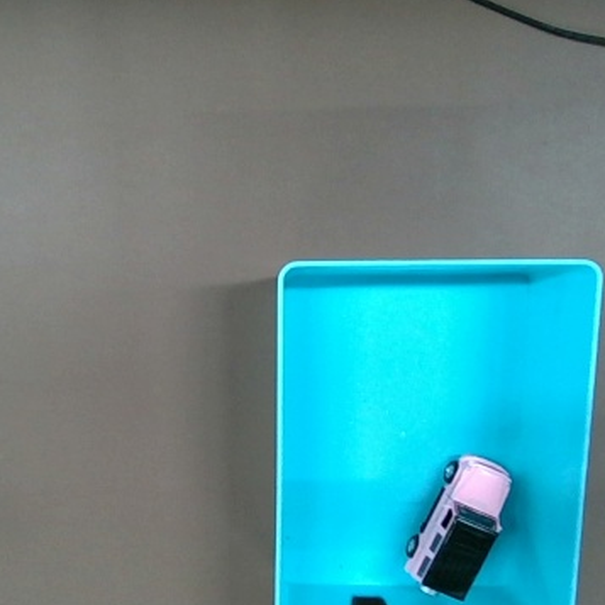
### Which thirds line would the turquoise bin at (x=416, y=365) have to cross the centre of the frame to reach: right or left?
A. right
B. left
B

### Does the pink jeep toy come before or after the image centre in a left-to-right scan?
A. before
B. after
B

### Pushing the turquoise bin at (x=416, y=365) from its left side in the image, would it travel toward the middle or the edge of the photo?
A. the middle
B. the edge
B

